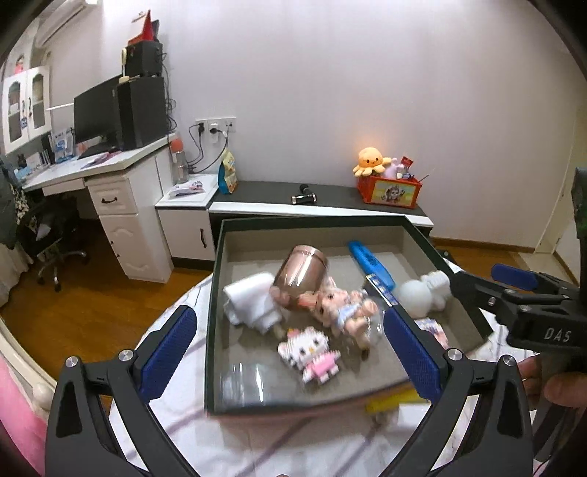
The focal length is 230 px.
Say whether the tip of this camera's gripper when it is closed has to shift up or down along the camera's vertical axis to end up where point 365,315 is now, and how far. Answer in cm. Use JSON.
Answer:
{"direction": "down", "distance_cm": 3.0}

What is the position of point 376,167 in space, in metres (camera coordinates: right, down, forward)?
(0.453, -0.378, 1.056)

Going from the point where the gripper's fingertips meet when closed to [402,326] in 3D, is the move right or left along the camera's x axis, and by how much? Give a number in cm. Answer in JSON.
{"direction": "right", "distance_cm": 5.0}

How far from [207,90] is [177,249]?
36.18 inches

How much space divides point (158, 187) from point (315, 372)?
3.837ft

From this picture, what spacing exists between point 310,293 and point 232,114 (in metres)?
1.206

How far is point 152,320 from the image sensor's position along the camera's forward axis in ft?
3.124

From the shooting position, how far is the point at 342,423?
0.147 meters

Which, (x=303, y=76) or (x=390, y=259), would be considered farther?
(x=303, y=76)

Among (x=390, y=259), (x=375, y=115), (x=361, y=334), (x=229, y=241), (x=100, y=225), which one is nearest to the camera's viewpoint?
(x=361, y=334)

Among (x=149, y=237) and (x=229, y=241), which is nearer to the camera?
(x=229, y=241)

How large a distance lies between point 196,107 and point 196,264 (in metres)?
0.916

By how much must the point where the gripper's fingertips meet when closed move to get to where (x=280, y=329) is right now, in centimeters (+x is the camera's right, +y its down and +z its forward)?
(-0.7, 5.0, 7.5)

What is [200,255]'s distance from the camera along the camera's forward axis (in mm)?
1198

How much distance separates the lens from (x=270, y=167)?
1274 mm

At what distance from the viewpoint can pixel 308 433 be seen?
0.140 m

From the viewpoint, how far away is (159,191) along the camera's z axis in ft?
3.389

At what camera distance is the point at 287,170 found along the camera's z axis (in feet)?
4.211

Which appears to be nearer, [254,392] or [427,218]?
[254,392]

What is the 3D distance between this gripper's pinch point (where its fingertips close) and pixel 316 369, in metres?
0.087

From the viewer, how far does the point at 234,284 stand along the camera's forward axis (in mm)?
203

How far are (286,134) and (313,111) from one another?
0.201 m

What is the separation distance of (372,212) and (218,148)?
92.5 cm

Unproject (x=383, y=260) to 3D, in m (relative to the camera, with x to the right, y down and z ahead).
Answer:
(0.144, 0.029, 0.320)

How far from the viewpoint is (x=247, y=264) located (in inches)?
11.90

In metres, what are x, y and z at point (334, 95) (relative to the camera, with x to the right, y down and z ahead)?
(0.247, -0.780, 1.010)

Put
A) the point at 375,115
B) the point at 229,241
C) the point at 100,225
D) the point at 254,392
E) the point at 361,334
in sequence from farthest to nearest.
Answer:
1. the point at 100,225
2. the point at 375,115
3. the point at 229,241
4. the point at 361,334
5. the point at 254,392
